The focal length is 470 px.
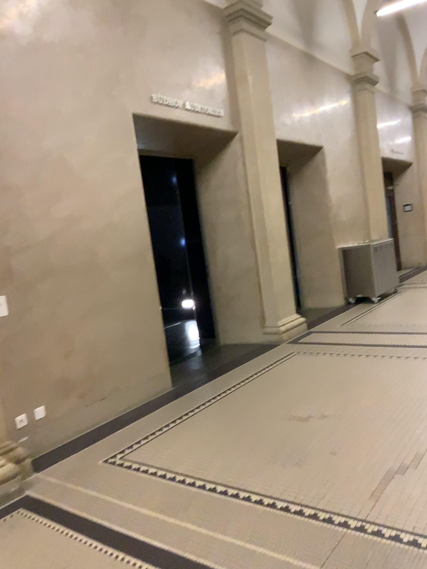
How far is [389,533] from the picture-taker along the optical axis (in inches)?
84.3

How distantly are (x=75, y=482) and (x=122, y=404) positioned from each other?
130cm

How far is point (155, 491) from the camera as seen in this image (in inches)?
109

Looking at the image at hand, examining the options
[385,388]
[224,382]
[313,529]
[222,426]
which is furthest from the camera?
[224,382]

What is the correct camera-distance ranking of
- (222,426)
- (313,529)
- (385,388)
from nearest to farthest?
(313,529), (222,426), (385,388)

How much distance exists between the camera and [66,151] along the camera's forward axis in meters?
3.95

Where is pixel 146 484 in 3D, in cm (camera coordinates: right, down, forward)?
(-40, 125, 287)

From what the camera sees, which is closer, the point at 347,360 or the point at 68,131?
the point at 68,131

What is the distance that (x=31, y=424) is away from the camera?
3.52 meters

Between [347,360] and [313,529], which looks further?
[347,360]

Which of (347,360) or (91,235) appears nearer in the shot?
(91,235)

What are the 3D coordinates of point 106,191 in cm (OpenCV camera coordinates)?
(-95, -79, 428)

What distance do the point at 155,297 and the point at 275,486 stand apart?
2450 millimetres

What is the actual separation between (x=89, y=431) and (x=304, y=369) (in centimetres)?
215

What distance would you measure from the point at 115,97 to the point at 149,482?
11.0 feet

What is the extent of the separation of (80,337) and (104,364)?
363mm

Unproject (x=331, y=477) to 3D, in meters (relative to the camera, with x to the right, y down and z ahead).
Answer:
(0.67, 1.12, 2.67)

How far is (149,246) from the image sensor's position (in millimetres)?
4855

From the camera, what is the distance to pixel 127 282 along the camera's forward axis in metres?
4.42

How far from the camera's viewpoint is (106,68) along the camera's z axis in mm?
4340

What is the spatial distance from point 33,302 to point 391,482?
8.93 ft

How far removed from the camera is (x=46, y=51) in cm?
383

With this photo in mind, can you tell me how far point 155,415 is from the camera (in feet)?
13.3
